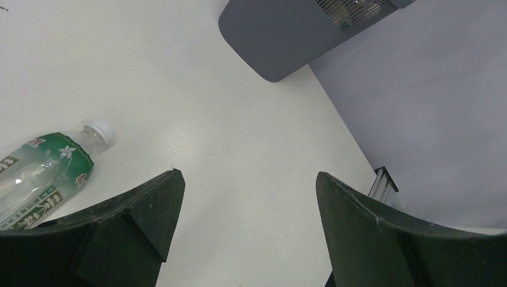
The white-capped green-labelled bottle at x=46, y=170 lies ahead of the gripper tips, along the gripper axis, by 5 cm.
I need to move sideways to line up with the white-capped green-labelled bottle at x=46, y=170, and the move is 19 cm left.
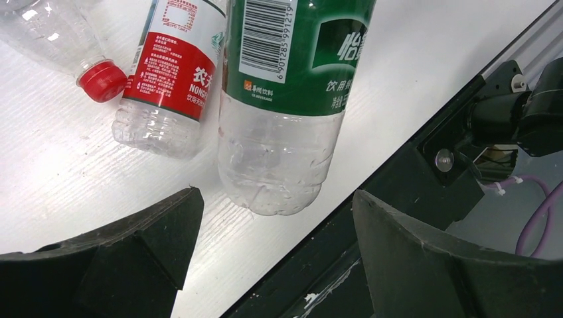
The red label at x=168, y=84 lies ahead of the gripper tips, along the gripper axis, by 10 cm.
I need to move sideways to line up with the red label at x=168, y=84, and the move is 8 cm left.
